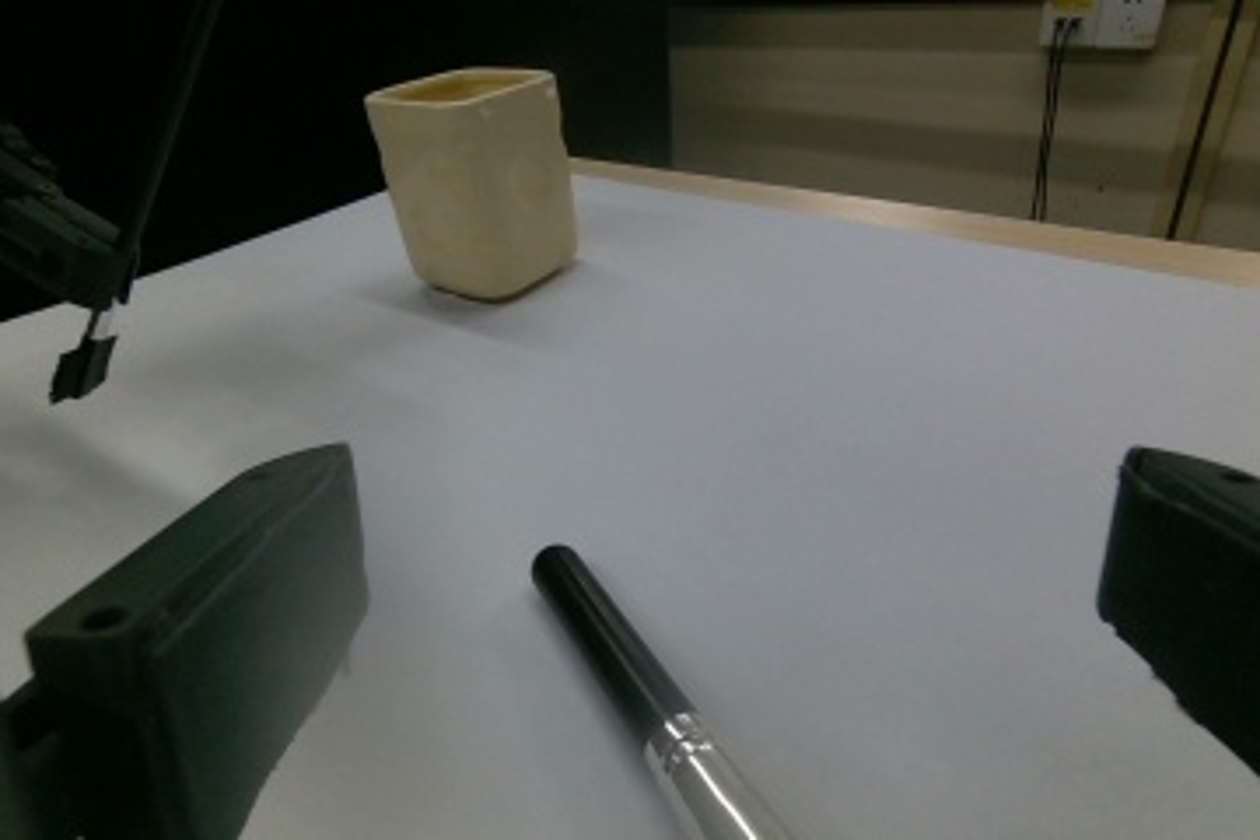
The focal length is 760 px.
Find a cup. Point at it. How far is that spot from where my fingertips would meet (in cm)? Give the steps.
Where the fingertips would meet: pixel (720, 462), depth ≈ 11.2 cm
Cup: pixel (477, 176), depth ≈ 38.5 cm
Forward = object depth − fingertip depth = 38.5 − 11.2 = 27.3 cm
Right of the fingertips ≈ -10.1 cm
Down from the fingertips ≈ -12.9 cm
Total distance = √(forward² + right² + down²) = √(27.3² + (-10.1)² + (-12.9)²) = 31.8 cm
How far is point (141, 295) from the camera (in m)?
0.50
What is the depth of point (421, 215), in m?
0.41
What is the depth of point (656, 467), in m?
0.29
